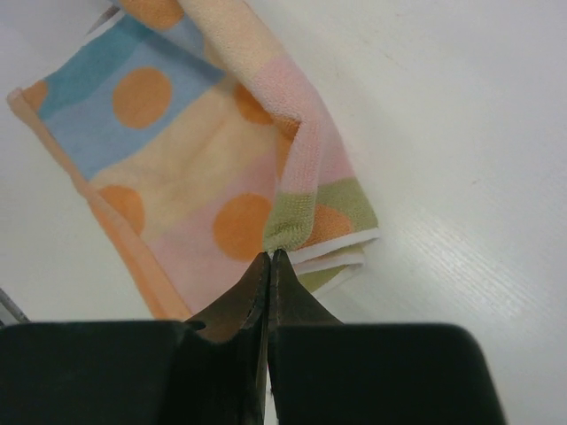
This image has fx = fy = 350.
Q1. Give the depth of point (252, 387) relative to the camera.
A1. 0.062m.

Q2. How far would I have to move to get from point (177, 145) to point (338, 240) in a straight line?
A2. 0.132m.

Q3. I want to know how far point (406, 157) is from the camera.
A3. 0.217m.

